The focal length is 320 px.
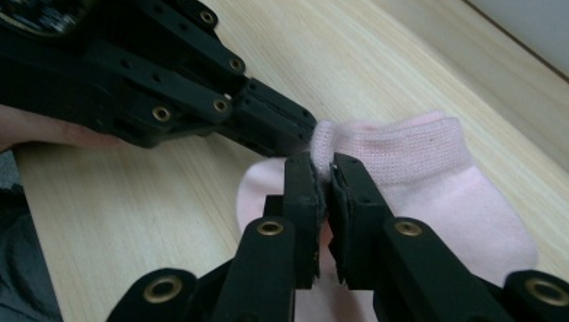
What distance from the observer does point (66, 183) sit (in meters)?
0.165

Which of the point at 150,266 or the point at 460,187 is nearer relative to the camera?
the point at 460,187

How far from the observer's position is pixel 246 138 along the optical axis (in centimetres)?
13.3

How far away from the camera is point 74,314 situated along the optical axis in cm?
13.8

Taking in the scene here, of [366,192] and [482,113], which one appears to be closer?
[366,192]

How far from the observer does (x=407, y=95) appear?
0.548 ft

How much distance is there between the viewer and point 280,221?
0.068 metres

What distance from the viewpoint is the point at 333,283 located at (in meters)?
0.131

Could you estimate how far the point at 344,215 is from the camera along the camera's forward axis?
0.255ft

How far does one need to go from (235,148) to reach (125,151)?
0.195ft

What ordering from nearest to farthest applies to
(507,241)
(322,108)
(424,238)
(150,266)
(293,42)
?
(424,238)
(507,241)
(150,266)
(322,108)
(293,42)

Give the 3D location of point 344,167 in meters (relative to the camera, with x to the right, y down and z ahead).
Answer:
(0.017, 0.002, 0.090)

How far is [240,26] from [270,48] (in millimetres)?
28

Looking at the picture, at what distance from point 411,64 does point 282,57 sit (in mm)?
74

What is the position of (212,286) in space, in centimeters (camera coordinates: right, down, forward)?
(-1.4, 2.4, 6.0)

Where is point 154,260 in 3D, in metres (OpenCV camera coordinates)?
(-0.059, 0.045, 0.144)

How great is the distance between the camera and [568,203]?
0.137 metres

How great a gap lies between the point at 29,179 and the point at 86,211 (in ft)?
0.132

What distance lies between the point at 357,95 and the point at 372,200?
0.108 m

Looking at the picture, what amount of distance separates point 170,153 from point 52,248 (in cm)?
6.9

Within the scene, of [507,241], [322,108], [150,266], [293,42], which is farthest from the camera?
[293,42]

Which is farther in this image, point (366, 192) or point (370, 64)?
point (370, 64)

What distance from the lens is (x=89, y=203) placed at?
15.9 centimetres
